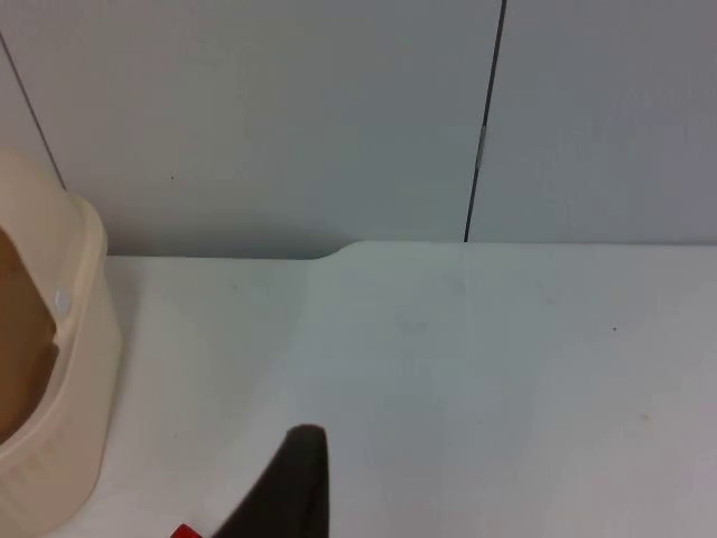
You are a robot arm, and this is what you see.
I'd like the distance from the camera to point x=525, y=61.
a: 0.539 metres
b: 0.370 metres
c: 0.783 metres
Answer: a
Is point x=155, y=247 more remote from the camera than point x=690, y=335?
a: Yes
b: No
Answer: a
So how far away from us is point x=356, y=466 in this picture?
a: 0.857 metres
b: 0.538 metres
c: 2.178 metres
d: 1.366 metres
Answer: b
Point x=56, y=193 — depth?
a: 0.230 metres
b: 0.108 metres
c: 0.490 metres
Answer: c
